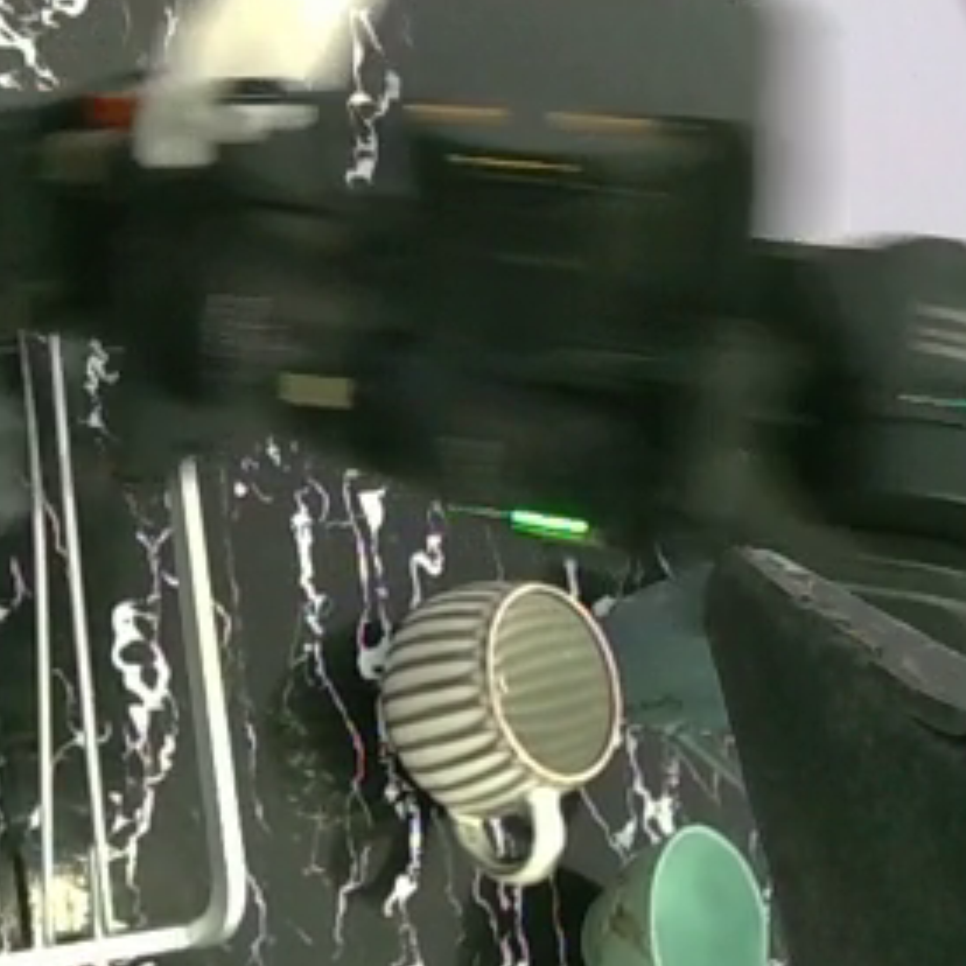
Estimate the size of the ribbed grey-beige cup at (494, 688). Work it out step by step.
Actual span ≈ 9.9 cm
Edges: (428, 603), (572, 788)
Span in the image = √((572 − 428)² + (788 − 603)²) = 234 px
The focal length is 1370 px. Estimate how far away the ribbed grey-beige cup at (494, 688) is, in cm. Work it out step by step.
Depth = focal length × actual span / span in the image = 1370 × 9.9 / 234 = 58.0 cm
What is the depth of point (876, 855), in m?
0.105
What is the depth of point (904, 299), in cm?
25.9
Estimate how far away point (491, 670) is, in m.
0.569
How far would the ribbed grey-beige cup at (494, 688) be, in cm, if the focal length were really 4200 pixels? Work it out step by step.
Depth = focal length × actual span / span in the image = 4200 × 9.9 / 234 = 177.7 cm
